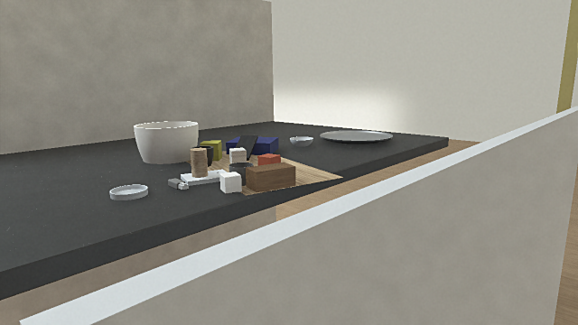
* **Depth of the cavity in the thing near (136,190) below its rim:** 7 mm
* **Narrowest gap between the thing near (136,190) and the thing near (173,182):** 40 mm
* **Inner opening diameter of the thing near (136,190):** 54 mm
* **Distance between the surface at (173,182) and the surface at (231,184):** 108 mm
